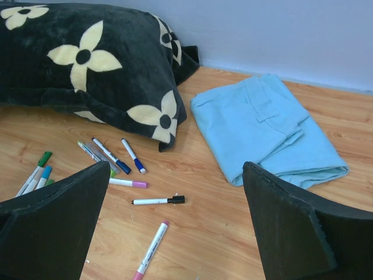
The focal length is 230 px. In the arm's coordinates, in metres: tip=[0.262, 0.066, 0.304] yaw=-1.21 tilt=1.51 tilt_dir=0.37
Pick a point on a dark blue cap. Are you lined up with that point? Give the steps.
Dark blue cap: pixel (123, 169)
Going straight down, the gripper lands at: (191, 254)
Gap right in the image ≈ -0.144 m
Gap up in the image ≈ 0.165 m
Image right, in the arm's axes = (cos(yaw), sin(yaw)) = (cos(-1.21), sin(-1.21)) = (0.353, -0.936)
Image up, in the arm's axes = (-sin(yaw), cos(yaw)) = (0.936, 0.353)
Move = gap right × image right + gap up × image up = -0.144 × (0.353, -0.936) + 0.165 × (0.936, 0.353) = (0.104, 0.193) m
Target = tip + move = (0.262, 0.066) + (0.104, 0.193) = (0.366, 0.259) m
Distance to move = √(0.104² + 0.193²) = 0.219 m
Lined up (within 0.02 m)? 0.219 ≥ 0.02, so no
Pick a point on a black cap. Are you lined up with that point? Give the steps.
Black cap: pixel (178, 199)
Going straight down, the gripper lands at: (191, 254)
Gap right in the image ≈ -0.025 m
Gap up in the image ≈ 0.094 m
Image right, in the arm's axes = (cos(yaw), sin(yaw)) = (cos(-1.21), sin(-1.21)) = (0.353, -0.936)
Image up, in the arm's axes = (-sin(yaw), cos(yaw)) = (0.936, 0.353)
Move = gap right × image right + gap up × image up = -0.025 × (0.353, -0.936) + 0.094 × (0.936, 0.353) = (0.079, 0.057) m
Target = tip + move = (0.262, 0.066) + (0.079, 0.057) = (0.341, 0.123) m
Distance to move = √(0.079² + 0.057²) = 0.097 m
Lined up (within 0.02 m)? 0.097 ≥ 0.02, so no
